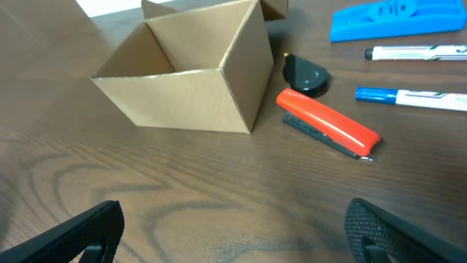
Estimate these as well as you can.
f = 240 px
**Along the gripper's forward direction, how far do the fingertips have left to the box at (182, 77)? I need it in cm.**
~16.1 cm

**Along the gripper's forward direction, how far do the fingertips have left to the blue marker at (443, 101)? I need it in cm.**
~13.9 cm

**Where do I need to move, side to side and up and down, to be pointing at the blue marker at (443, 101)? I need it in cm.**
right: 19.6 cm and up: 0.5 cm

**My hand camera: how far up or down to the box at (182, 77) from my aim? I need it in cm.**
up: 2.2 cm

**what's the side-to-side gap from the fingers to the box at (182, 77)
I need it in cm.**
left: 4.9 cm

